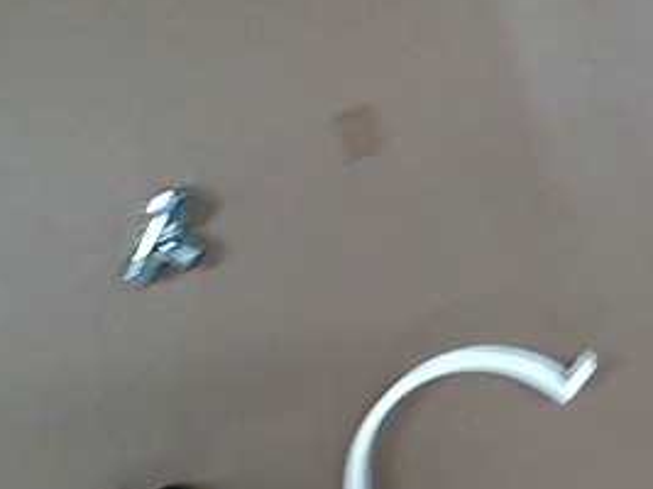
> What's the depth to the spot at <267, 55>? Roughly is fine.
~58 cm
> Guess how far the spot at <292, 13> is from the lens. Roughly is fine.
~57 cm
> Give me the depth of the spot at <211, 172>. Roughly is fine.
~59 cm
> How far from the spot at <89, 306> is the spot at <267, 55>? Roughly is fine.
~19 cm
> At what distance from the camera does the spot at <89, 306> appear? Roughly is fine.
~61 cm
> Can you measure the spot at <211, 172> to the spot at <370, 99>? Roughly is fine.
~11 cm
